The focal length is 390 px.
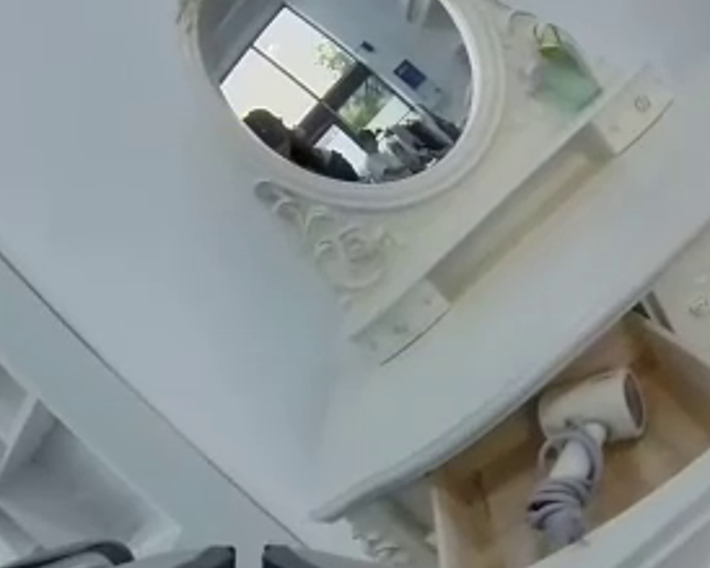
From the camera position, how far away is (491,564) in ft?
1.20

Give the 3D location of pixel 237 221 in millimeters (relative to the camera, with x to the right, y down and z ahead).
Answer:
(-250, -141, 831)

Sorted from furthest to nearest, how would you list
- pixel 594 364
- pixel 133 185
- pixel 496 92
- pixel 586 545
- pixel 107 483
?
pixel 107 483
pixel 133 185
pixel 496 92
pixel 594 364
pixel 586 545

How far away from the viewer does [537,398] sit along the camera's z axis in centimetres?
46.6

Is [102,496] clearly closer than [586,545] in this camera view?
No

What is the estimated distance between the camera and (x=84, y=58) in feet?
2.47

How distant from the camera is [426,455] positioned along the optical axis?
1.371ft

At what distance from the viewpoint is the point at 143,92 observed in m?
0.77

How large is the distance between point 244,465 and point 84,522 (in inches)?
28.81

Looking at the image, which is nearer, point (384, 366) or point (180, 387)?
point (384, 366)

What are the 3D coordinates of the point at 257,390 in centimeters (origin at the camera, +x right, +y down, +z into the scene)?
(-23.8, 26.5, 93.3)

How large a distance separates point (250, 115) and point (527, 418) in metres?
0.71

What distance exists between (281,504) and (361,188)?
891 mm

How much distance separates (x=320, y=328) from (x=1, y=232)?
993 millimetres

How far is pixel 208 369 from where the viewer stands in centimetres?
92.9

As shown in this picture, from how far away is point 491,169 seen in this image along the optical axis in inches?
28.94

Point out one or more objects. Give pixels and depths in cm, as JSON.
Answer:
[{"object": "hair dryer", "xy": [576, 442], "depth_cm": 34.3}]

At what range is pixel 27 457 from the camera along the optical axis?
0.94m
